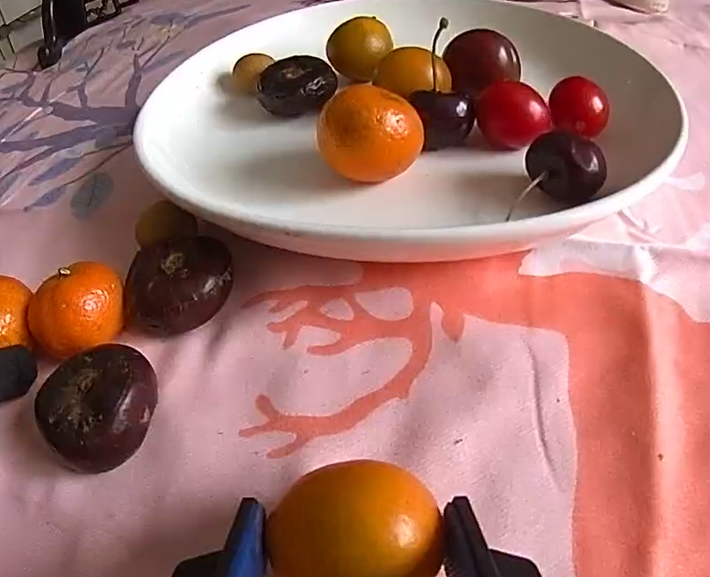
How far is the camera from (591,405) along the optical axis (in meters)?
0.144

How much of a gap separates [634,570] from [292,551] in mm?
86

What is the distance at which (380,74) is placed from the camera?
0.241 meters

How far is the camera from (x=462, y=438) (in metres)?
0.144

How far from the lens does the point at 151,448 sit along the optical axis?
152 millimetres

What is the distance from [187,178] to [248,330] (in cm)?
7.7

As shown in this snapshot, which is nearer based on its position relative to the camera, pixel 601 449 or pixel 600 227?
pixel 601 449

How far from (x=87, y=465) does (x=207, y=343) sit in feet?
0.194

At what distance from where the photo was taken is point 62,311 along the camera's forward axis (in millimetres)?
163

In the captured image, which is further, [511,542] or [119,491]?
[119,491]

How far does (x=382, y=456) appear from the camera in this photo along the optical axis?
143 millimetres

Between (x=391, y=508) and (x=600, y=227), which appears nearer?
(x=391, y=508)

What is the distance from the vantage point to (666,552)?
4.35 inches

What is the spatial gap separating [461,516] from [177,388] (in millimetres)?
105

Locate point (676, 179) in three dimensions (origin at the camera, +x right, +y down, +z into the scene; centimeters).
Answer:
(14.5, -5.5, 21.3)

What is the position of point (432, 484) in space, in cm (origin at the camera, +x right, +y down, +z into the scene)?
(2.1, 5.1, 13.5)

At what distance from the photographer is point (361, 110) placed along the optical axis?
0.193 m

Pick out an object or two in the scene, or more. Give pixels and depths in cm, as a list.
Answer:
- orange fruit (355,537): 9.8 cm
- plate (210,154): 24.3 cm
